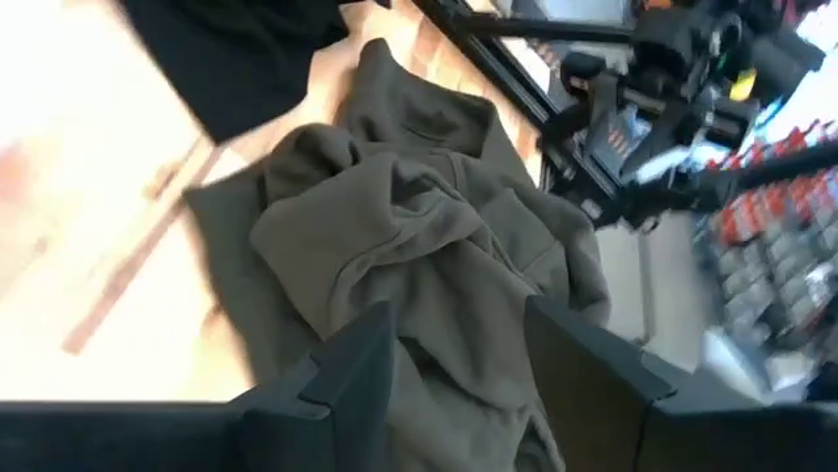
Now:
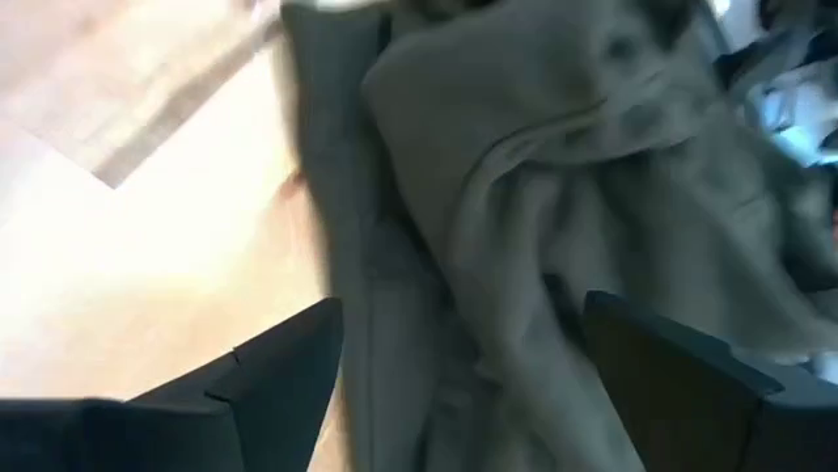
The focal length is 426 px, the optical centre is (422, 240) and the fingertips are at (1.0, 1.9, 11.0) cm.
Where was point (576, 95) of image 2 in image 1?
[380, 233]
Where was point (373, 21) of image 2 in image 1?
[251, 184]
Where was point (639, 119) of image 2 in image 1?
[438, 227]
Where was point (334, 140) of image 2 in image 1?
[238, 278]
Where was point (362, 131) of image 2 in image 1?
[256, 268]
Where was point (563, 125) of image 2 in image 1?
[384, 246]
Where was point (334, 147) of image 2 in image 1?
[238, 283]
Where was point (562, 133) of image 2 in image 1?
[388, 249]
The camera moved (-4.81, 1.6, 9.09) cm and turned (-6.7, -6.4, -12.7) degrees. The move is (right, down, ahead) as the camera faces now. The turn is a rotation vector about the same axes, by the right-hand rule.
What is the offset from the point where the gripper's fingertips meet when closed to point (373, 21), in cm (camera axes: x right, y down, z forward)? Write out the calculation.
In image 1: (251, 184)
Lens distortion: small
Corrected for the turn = (251, 184) rotated by (6.7, 6.4, 12.7) degrees = (322, 105)
Disparity in y = 105 - 21 = 84 px
Pixels from centre = 105 - 240 = -135 px
Depth = (focal length × move down - pixels from centre × move ahead) / disparity = (426 × 1.6 - (-135) × 9.09) / 84 = (681.6 - (-1227.15)) / 84 = 1908.75 / 84 = 22.7 cm
Right of the camera = (x - centre x) × depth / focal length = (373 - 422) × 22.7 / 426 = -2.6 cm
Down from the camera = (y - centre y) × depth / focal length = (21 - 240) × 22.7 / 426 = -11.7 cm
From the fingertips = (right, down, depth) - fingertips = (-2.6, -11.7, 22.7) - (1.0, 1.9, 11.0) = (-3.6, -13.6, 11.7) cm
If I closed now, would that point be between the fingertips? no
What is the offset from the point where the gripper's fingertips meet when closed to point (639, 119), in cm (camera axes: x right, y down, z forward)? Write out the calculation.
In image 1: (438, 227)
Lens distortion: small
Corrected for the turn = (438, 227) rotated by (6.7, 6.4, 12.7) degrees = (494, 186)
Disparity in x = 494 - 639 = -145 px
Pixels from centre = 494 - 422 = 72 px
Depth = (focal length × move right - pixels from centre × move ahead) / disparity = (426 × (-4.81) - 72 × 9.09) / (-145) = (-2049.06 - 654.48) / (-145) = -2703.54 / (-145) = 18.6 cm
Right of the camera = (x - centre x) × depth / focal length = (639 - 422) × 18.6 / 426 = 9.5 cm
Down from the camera = (y - centre y) × depth / focal length = (119 - 240) × 18.6 / 426 = -5.3 cm
From the fingertips = (right, down, depth) - fingertips = (9.5, -5.3, 18.6) - (1.0, 1.9, 11.0) = (8.5, -7.2, 7.6) cm
If I closed now, would that point be between the fingertips? no
